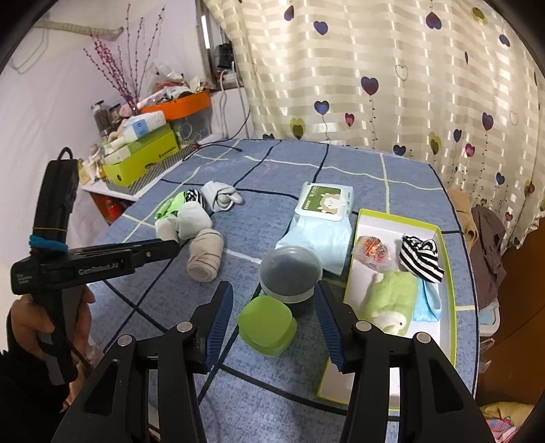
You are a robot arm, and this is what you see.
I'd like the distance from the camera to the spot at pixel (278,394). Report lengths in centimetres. 17.4 cm
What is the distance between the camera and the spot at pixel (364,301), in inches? 9.5 in
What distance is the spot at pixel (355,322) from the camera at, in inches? 3.1 in
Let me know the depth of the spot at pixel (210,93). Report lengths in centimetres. 72.0 cm
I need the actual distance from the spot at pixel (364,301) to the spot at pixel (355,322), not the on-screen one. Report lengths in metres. 0.190 m
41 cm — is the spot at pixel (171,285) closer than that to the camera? Yes
